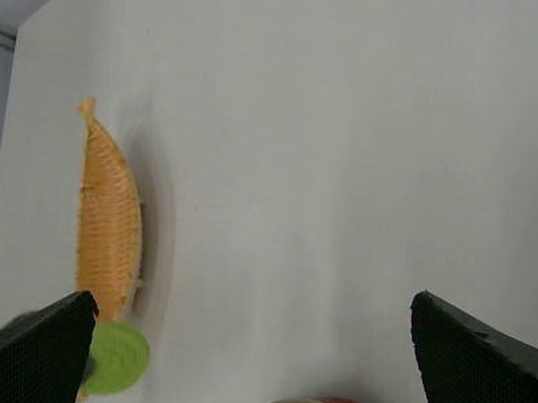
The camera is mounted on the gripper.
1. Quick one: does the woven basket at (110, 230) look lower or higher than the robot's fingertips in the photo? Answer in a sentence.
The woven basket at (110, 230) is higher in the photo.
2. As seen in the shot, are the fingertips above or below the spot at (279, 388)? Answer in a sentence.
The fingertips appear above the spot at (279, 388) in the shot.
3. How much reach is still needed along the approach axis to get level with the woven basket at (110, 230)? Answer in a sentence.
The remaining forward travel before the fingers are even with the woven basket at (110, 230) is 25.3 cm.
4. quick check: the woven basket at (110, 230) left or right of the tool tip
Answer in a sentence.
To center on the woven basket at (110, 230), the arm must translate left.
